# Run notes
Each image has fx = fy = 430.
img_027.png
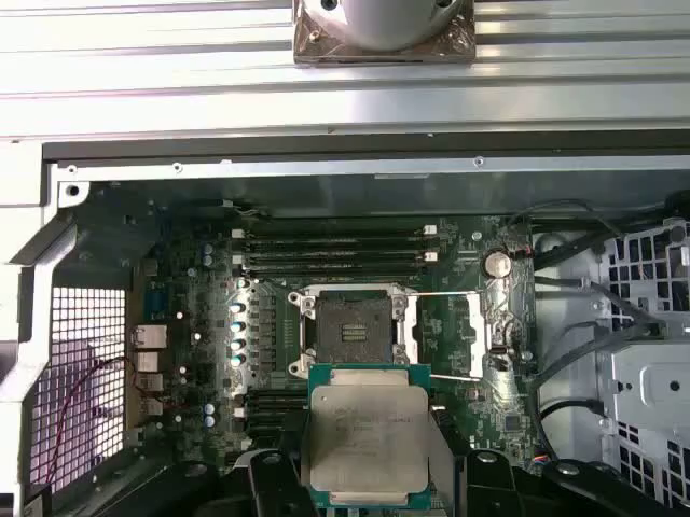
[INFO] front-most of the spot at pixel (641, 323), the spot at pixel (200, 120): the spot at pixel (641, 323)
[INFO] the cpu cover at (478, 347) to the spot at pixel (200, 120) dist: 29.8 centimeters
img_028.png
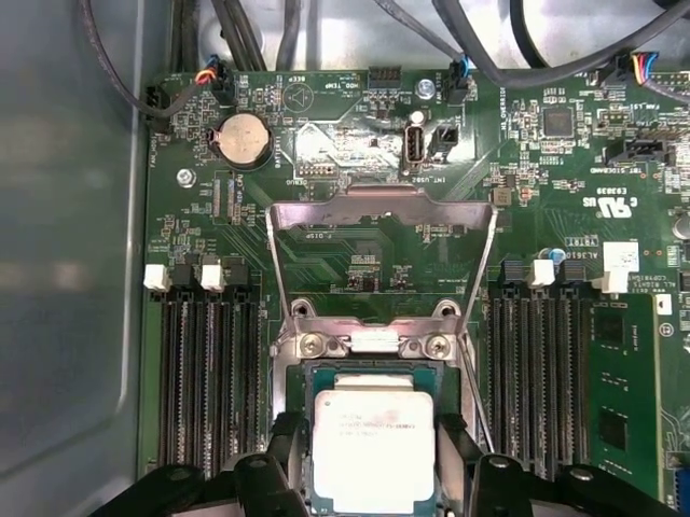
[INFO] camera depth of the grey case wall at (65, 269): 12.7 centimeters
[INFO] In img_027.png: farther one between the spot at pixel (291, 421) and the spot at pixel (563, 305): the spot at pixel (563, 305)
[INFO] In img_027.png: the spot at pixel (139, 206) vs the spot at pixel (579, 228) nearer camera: the spot at pixel (139, 206)
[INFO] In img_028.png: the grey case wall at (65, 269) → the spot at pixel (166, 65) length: 10.5 centimeters
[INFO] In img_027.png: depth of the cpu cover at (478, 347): 28.8 centimeters
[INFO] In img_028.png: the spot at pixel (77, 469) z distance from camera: 13.3 centimeters
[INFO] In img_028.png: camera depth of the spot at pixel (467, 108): 16.8 centimeters
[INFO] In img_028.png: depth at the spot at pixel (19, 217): 10.9 centimeters
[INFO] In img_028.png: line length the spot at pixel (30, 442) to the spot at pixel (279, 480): 7.2 centimeters
